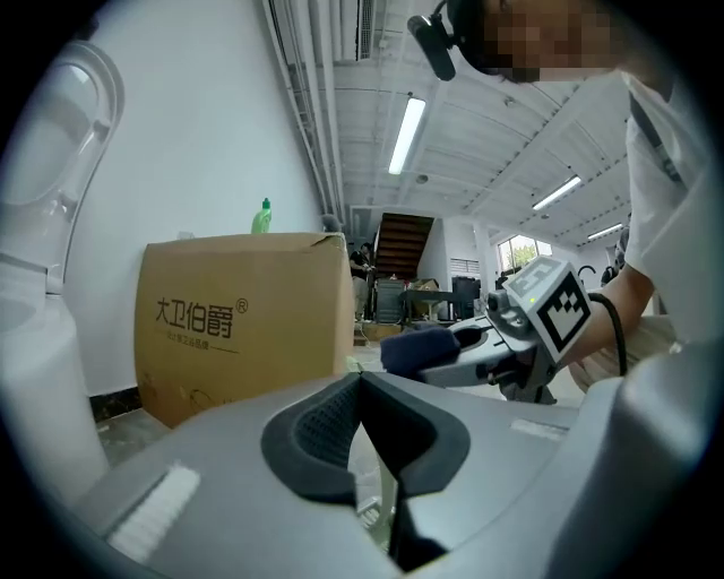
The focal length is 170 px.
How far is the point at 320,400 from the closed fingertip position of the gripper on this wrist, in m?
0.05

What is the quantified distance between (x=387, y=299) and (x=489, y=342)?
2.96 meters

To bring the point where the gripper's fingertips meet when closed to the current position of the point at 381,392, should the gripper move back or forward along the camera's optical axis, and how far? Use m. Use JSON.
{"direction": "back", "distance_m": 0.027}

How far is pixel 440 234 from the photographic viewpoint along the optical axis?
349.0cm

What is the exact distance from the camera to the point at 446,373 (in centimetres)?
14.3

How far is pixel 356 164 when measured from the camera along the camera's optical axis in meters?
2.41

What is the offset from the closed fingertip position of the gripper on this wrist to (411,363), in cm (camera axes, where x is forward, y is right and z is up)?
(4.8, 4.3, -2.1)

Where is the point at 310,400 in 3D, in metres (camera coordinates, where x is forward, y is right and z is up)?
(0.072, -0.023, -0.054)

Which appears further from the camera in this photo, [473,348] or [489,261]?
[489,261]

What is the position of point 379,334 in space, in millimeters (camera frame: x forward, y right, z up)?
(2856, 340, -773)

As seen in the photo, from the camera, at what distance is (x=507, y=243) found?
12.720 ft

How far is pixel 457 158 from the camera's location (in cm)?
206.1

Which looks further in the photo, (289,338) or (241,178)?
(241,178)

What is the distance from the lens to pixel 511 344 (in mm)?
124

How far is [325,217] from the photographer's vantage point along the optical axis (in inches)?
17.33

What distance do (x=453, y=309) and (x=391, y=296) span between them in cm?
125.8

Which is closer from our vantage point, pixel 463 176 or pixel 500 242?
pixel 463 176

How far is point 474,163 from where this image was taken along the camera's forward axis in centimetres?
206.1

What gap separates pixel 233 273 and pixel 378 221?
382.6 centimetres

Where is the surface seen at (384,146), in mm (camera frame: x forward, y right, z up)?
(1902, 330, 1931)

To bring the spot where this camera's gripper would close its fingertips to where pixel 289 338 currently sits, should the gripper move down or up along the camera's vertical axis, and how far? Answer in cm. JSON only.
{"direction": "down", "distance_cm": 5.5}

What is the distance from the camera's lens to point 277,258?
1.218 feet

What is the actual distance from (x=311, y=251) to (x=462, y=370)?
357 mm

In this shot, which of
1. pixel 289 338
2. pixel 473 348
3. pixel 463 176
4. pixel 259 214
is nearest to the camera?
pixel 473 348

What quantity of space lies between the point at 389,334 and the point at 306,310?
2669mm

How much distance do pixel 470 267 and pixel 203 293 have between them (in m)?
4.57

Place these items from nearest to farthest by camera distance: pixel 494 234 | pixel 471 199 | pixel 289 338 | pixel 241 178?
pixel 289 338, pixel 241 178, pixel 471 199, pixel 494 234
